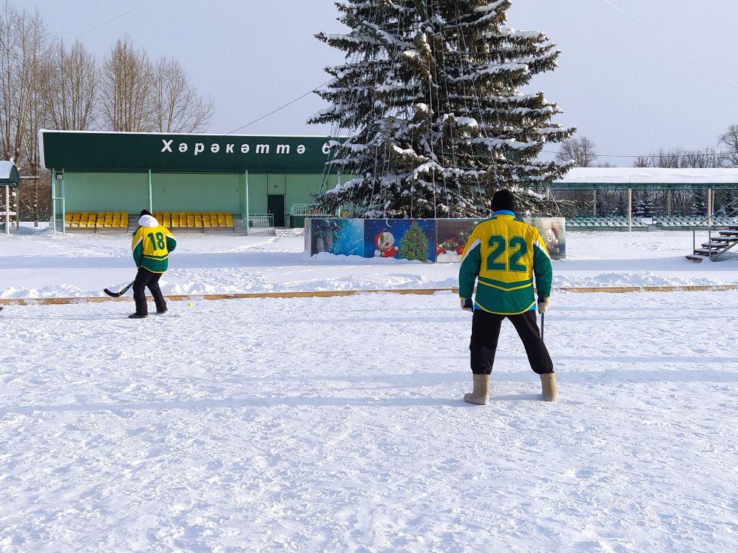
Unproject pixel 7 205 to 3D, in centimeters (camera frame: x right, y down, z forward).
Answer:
(-1812, -356, 4276)

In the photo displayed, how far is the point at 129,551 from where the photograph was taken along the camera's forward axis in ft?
12.8

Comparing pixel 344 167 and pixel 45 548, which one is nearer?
pixel 45 548

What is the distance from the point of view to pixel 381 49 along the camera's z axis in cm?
2304

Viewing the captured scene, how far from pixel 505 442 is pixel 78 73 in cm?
6369

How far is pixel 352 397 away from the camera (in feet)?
23.4

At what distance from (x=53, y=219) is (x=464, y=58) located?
23609 millimetres

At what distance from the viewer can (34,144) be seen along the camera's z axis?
61.2m

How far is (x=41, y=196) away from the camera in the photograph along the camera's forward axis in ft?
179

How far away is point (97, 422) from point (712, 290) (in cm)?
1343

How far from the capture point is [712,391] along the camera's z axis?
7242 mm

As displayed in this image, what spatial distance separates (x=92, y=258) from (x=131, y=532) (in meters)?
22.3

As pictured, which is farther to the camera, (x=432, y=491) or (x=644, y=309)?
(x=644, y=309)

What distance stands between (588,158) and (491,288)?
222ft

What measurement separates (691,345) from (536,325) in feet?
12.1

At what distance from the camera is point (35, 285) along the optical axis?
17405 mm

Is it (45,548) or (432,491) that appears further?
(432,491)

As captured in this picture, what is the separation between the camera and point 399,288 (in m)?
16.9

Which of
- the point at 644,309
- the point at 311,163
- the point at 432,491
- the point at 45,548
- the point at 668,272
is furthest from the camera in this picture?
the point at 311,163

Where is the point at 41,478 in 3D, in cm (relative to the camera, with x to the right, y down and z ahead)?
(-189, 116, 501)

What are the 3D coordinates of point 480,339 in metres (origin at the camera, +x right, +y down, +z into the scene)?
(0.88, 0.49, 6.82)

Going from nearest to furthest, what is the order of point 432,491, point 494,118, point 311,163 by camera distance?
point 432,491, point 494,118, point 311,163

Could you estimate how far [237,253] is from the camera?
2652 centimetres
